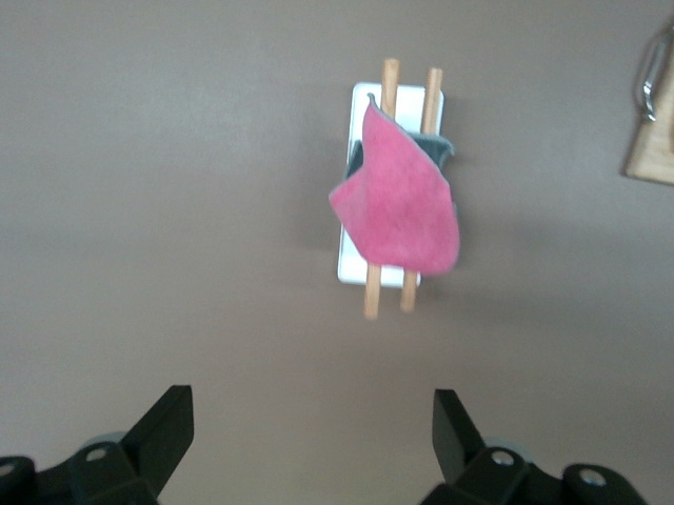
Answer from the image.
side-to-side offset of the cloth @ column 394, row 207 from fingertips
Roughly 6.0 centimetres right for the cloth @ column 394, row 207.
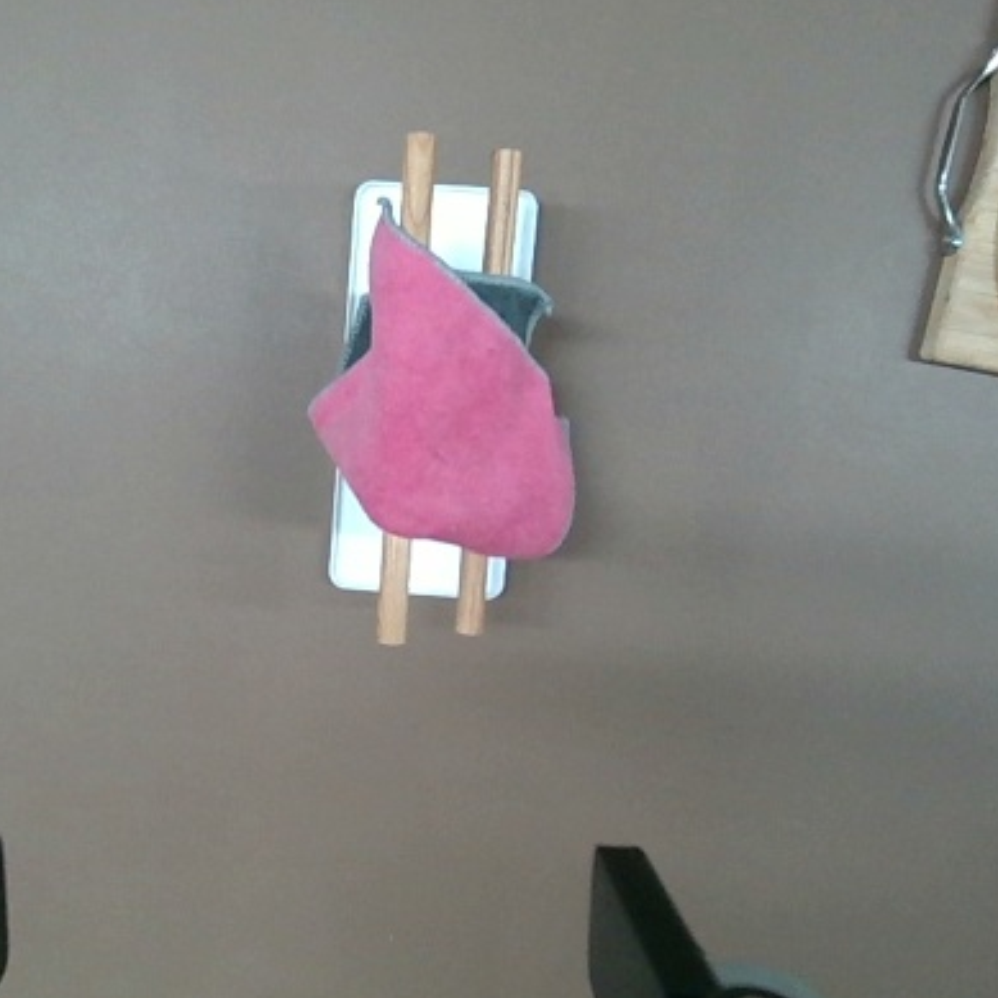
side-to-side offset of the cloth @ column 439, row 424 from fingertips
Roughly 4.5 centimetres right for the cloth @ column 439, row 424.
